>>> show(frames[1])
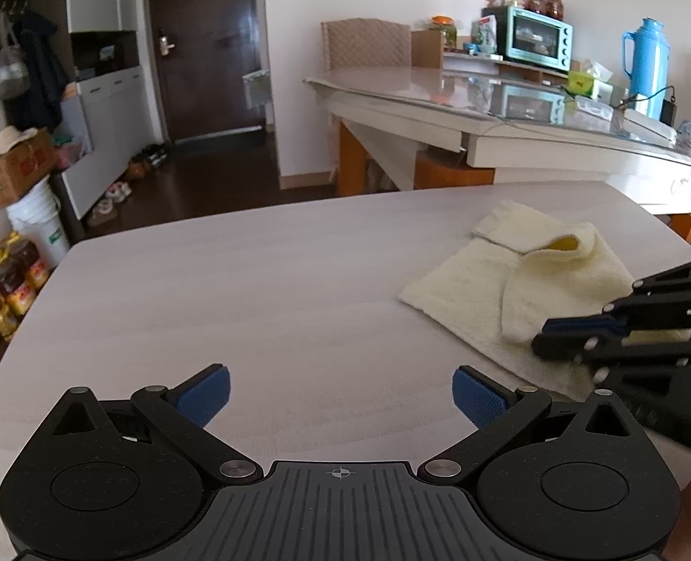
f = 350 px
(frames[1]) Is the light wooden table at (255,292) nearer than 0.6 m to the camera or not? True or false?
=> true
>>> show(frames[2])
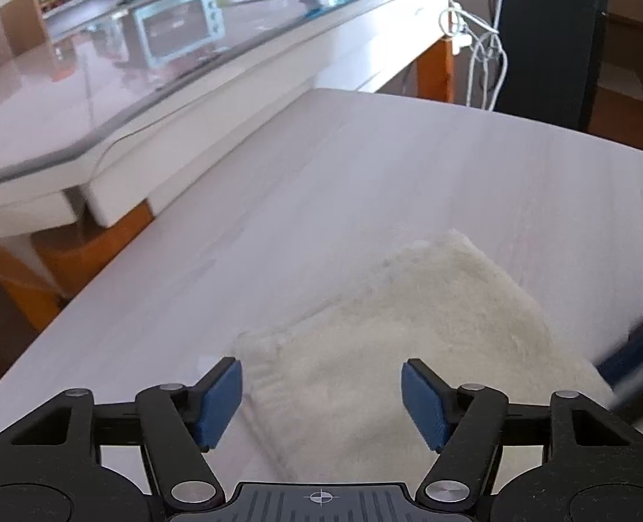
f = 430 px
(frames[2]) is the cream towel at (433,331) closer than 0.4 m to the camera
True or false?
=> true
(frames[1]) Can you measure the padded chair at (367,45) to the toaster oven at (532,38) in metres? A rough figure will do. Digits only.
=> 0.9
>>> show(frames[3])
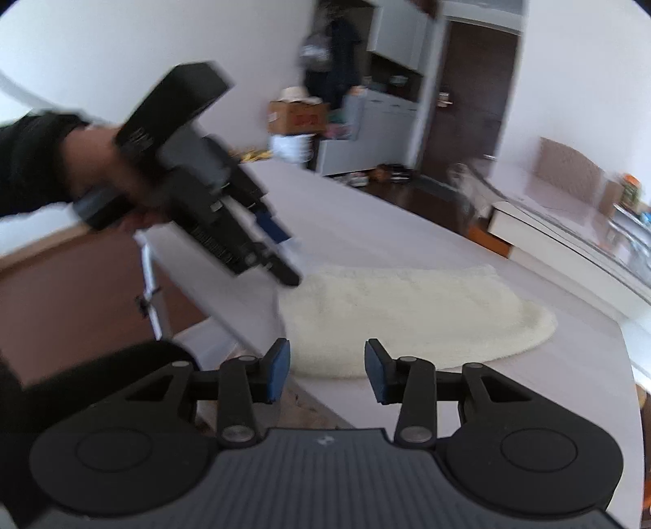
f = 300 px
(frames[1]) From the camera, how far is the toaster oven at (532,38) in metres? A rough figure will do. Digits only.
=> 1.3
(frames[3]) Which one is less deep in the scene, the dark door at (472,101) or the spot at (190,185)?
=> spot at (190,185)
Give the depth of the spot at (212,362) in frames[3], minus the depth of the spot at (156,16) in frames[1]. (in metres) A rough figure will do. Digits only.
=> -1.6
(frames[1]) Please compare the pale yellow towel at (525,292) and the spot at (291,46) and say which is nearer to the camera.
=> pale yellow towel at (525,292)
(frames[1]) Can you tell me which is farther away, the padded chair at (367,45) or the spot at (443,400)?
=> padded chair at (367,45)
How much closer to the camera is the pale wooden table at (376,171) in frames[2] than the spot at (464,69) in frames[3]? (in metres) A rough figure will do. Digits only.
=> 2.3
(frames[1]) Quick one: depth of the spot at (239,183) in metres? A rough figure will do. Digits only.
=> 2.0
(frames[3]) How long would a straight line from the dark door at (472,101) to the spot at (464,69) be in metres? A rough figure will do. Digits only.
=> 0.4
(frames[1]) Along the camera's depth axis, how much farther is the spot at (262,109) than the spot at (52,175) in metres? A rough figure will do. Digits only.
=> 1.5
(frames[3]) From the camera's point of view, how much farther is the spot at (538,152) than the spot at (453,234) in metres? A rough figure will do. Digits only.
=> 0.8
